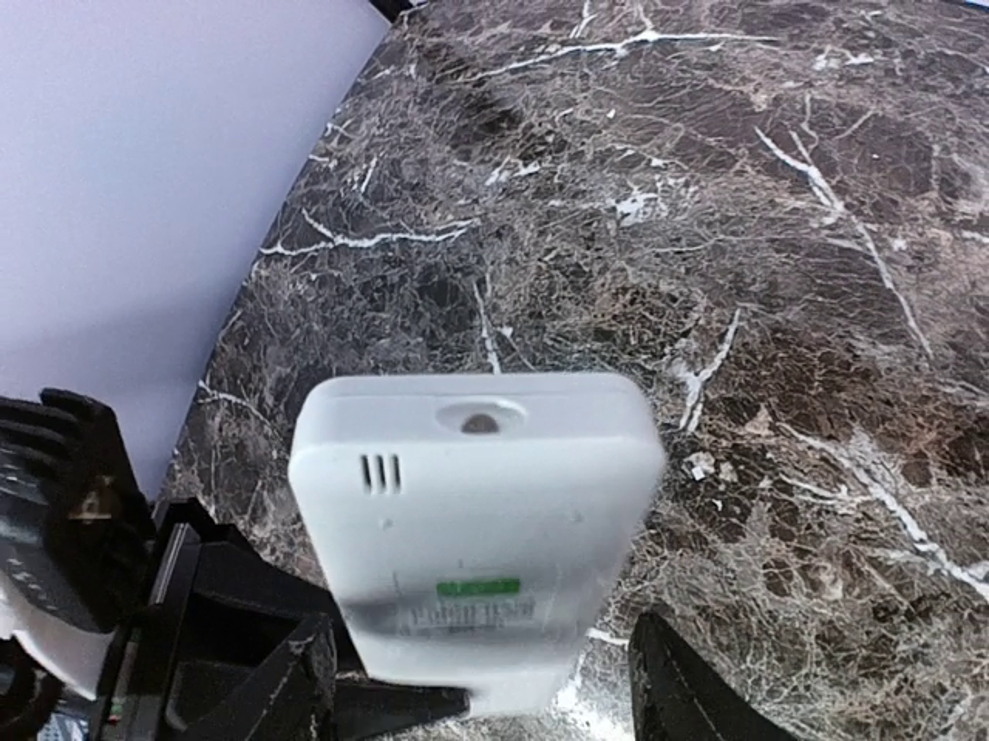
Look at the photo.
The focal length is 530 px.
**Question:** where's the green label at (486, 587) from the tool tip, lateral vertical and depth
[mm]
**Answer:** Right: 1 mm, up: 11 mm, forward: 5 mm

